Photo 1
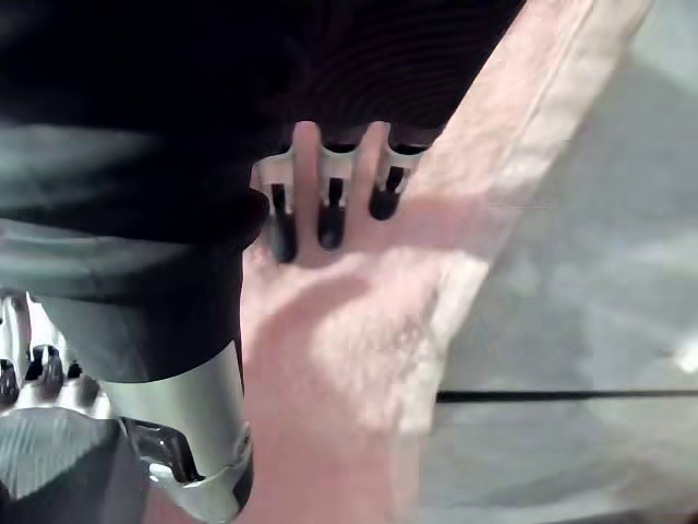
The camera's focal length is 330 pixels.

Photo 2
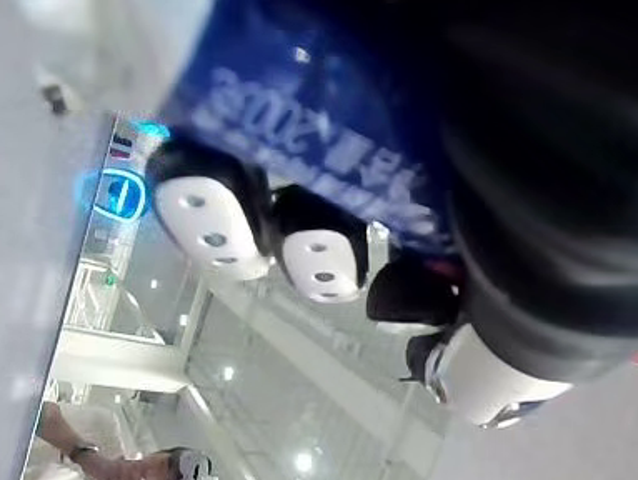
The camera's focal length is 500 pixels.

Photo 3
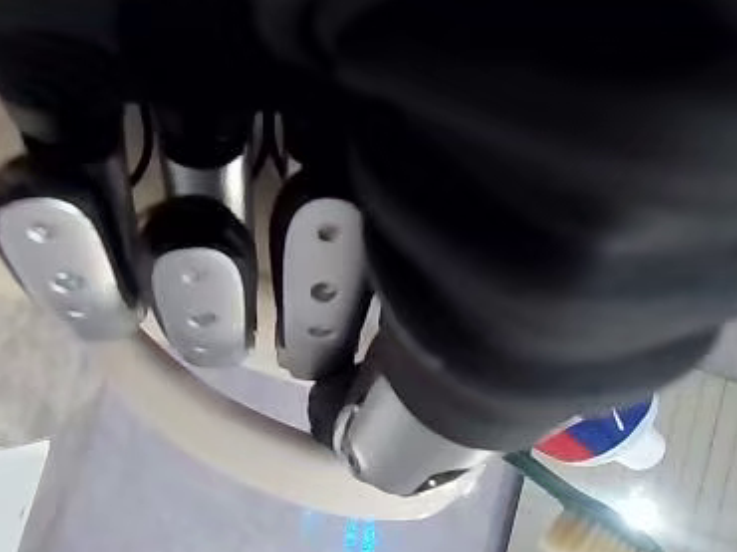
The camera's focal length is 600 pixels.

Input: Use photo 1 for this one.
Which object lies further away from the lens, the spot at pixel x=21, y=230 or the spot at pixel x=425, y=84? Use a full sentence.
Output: Between the spot at pixel x=21, y=230 and the spot at pixel x=425, y=84, the object deeper in the scene is the spot at pixel x=425, y=84.
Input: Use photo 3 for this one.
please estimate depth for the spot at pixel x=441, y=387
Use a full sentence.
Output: The picture puts the spot at pixel x=441, y=387 at a depth of 0.08 meters.
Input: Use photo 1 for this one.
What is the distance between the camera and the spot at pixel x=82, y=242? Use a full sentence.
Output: The distance between the camera and the spot at pixel x=82, y=242 comes out to 0.05 meters.
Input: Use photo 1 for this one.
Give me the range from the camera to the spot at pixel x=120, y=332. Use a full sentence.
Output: The spot at pixel x=120, y=332 has a depth from the camera of 0.06 meters.
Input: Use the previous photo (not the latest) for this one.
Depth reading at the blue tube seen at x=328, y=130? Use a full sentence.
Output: From the lens, the blue tube seen at x=328, y=130 is about 0.09 meters away.
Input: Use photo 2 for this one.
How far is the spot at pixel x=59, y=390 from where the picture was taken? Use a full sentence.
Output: The spot at pixel x=59, y=390 appears at a camera distance of 0.53 meters.
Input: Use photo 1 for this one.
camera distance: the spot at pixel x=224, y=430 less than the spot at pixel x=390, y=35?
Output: nope
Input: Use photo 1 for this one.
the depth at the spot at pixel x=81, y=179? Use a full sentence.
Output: In camera coordinates, the spot at pixel x=81, y=179 has a depth of 0.05 meters.
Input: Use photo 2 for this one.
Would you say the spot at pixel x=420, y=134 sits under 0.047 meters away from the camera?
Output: nope
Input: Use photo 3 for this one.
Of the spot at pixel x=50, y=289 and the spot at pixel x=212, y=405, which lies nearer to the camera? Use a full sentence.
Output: Of the spot at pixel x=50, y=289 and the spot at pixel x=212, y=405, the shallower in depth is the spot at pixel x=50, y=289.
